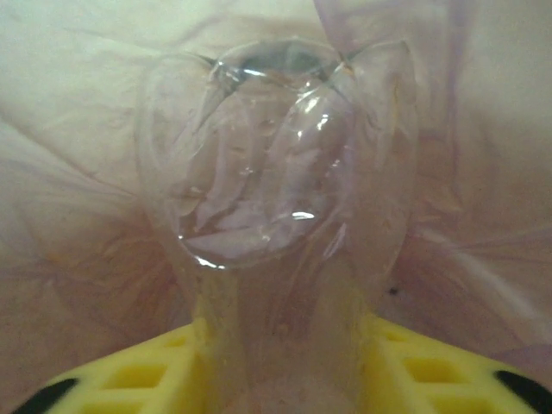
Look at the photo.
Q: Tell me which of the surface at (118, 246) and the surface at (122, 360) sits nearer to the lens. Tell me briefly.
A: The surface at (122, 360), it seems.
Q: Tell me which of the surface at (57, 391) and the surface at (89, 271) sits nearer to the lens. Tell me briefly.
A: The surface at (57, 391), it seems.
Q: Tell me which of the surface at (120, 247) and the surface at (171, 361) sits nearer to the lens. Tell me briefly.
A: The surface at (171, 361), it seems.
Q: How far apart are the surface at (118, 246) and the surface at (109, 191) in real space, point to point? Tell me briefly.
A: Looks like 0.6 in.
